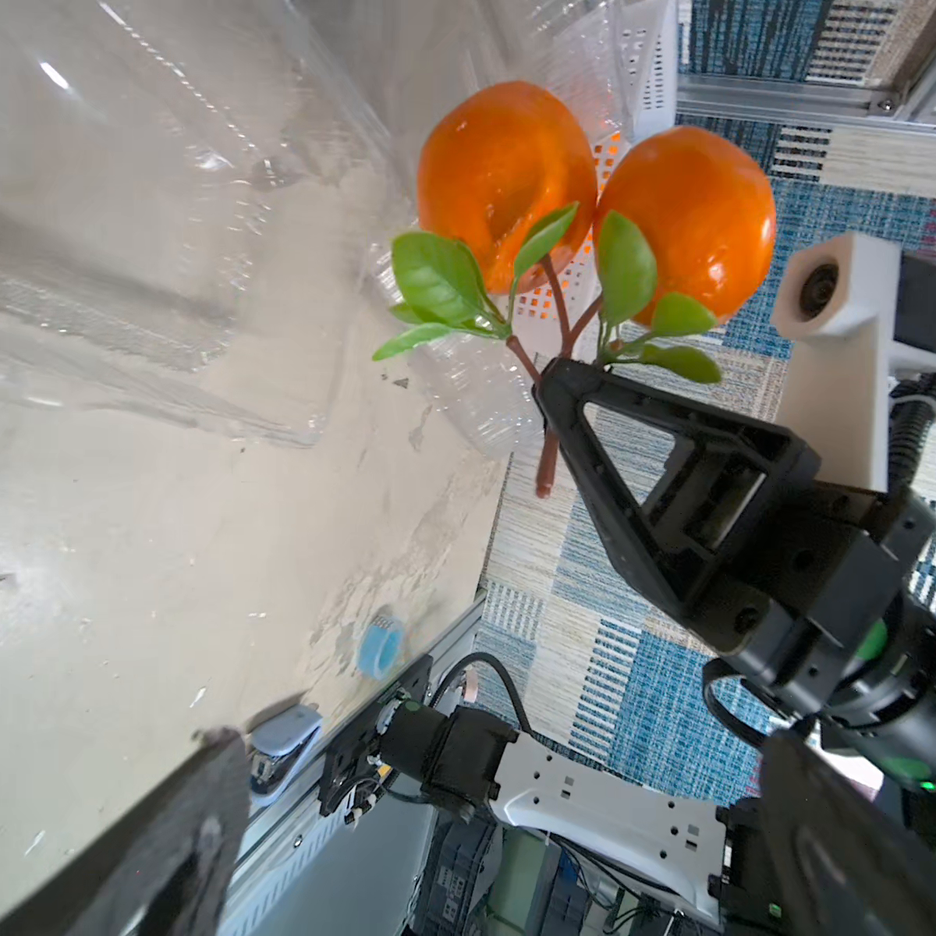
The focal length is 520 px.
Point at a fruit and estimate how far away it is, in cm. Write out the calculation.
Location: (504, 161)
Opposite edges: (459, 239), (574, 117)
Size in pixels = √((574 − 459)² + (239 − 117)²) = 168 px
True size ≈ 5.8 cm
Depth = focal length × true size / size in pixels = 520 × 5.8 / 168 = 18.0 cm
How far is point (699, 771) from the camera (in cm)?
75.3
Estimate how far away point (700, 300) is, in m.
0.18
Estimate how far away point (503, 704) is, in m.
0.85
